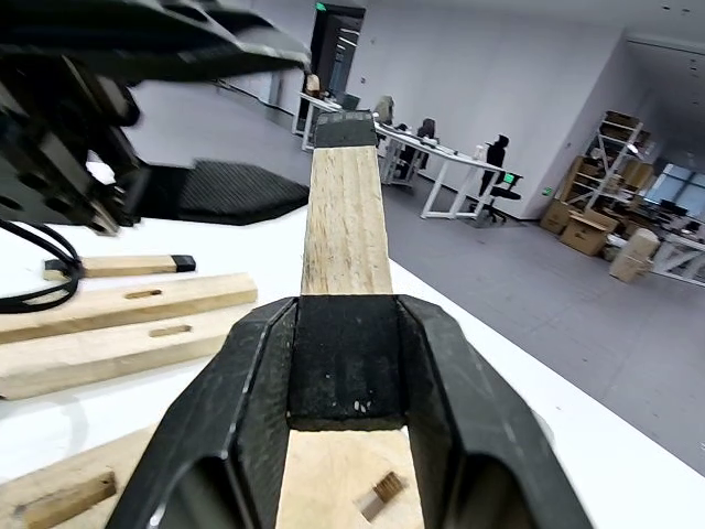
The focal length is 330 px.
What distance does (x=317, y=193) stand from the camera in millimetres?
126

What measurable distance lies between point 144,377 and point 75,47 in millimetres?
234

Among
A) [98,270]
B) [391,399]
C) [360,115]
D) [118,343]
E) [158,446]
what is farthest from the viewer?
[98,270]

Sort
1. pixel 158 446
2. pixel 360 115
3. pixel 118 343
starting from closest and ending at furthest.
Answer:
1. pixel 158 446
2. pixel 360 115
3. pixel 118 343

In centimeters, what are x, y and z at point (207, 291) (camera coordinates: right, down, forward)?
(-13.7, 0.6, 32.5)

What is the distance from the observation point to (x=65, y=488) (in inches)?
6.32

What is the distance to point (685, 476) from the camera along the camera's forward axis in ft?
1.083

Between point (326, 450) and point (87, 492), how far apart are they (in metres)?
0.128

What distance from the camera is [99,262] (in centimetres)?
33.4

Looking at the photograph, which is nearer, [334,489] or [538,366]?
[334,489]

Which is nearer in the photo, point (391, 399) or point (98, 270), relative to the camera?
point (391, 399)

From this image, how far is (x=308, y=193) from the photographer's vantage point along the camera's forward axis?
0.127 meters

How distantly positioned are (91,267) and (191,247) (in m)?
0.127

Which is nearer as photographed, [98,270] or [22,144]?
[22,144]

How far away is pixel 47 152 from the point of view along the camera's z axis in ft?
0.303

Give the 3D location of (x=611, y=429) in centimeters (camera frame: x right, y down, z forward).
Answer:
(28.6, 15.7, 36.4)

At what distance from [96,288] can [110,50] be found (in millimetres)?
303

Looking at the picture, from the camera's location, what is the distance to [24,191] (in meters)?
0.094

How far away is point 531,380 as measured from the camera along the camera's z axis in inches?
15.66

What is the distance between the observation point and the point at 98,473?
0.171 meters

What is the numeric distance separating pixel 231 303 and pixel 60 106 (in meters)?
0.250

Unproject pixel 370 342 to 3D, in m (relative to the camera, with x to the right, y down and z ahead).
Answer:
(0.005, 0.015, 0.085)

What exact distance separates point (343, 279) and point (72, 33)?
9.2cm
